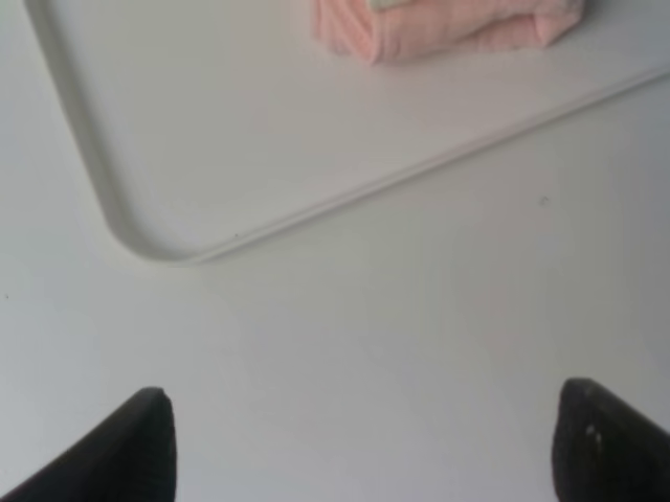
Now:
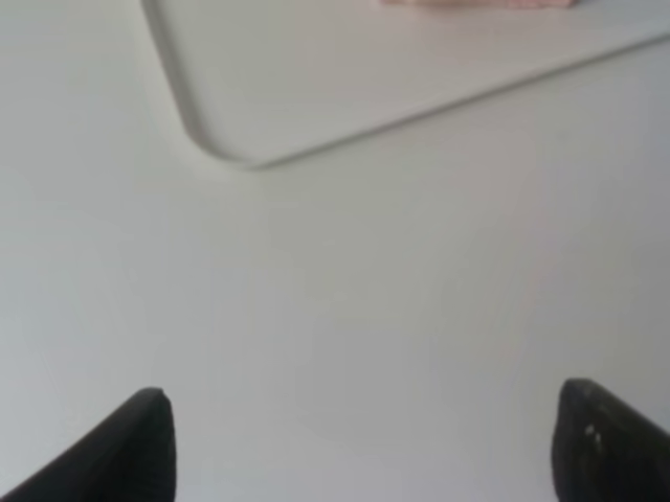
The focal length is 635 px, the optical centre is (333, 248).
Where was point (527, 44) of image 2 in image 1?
[503, 94]
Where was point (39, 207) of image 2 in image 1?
out of view
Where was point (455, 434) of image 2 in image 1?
out of view
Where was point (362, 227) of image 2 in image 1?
[325, 330]
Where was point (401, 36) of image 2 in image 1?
[357, 93]
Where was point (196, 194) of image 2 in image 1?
[129, 303]
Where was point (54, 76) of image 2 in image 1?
out of view
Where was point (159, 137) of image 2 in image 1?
[81, 237]
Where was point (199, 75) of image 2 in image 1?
[123, 158]
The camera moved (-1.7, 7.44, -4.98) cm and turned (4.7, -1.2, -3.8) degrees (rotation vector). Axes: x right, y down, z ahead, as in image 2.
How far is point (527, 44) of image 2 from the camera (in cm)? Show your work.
Match in image 1: (503, 94)
Lens distortion: small
Corrected for the turn = (503, 94) rotated by (-4.7, 1.2, 3.8) degrees = (523, 159)
Disparity in y = 159 - 44 = 115 px
Pixels from centre = 159 - 248 = -89 px
Depth = (focal length * move down - pixels from centre * move ahead) / disparity = (635 * 7.44 - (-89) * (-4.98)) / 115 = (4724.4 - 443.22) / 115 = 4281.18 / 115 = 37.2 cm
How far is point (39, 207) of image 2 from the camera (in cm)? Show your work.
Match in image 1: out of view, so can't triangulate
Depth ~ 34.7 cm
